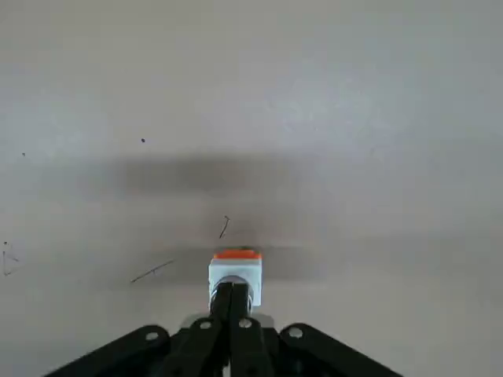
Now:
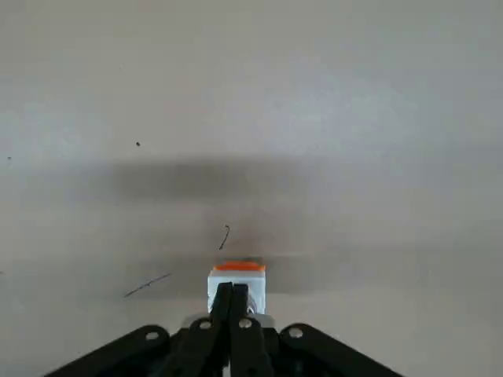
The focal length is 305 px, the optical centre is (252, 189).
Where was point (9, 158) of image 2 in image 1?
[23, 153]
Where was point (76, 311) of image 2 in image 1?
[85, 297]
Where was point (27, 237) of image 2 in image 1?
[38, 228]
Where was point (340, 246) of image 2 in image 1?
[334, 236]
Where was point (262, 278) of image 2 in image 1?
[258, 265]
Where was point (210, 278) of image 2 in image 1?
[210, 266]
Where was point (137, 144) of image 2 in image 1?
[142, 140]
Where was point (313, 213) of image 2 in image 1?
[309, 205]
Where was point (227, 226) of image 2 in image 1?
[226, 217]
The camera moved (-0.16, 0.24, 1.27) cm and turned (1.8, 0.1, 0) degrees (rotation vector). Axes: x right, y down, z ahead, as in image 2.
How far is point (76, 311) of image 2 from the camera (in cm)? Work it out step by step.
Match in image 1: (85, 297)
Lens distortion: small
Without the rotation = (85, 297) rotated by (-1.8, -0.1, 0) degrees = (82, 308)
Parallax in x = 82 − 76 = 6 px, too small to triangulate
Depth ≈ 25.0 cm
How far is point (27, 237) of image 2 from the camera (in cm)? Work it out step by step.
Match in image 1: (38, 228)
Lens distortion: small
Without the rotation = (38, 228) rotated by (-1.8, -0.1, 0) degrees = (36, 238)
Parallax in x = 36 − 27 = 9 px, too small to triangulate
Depth ≈ 24.4 cm
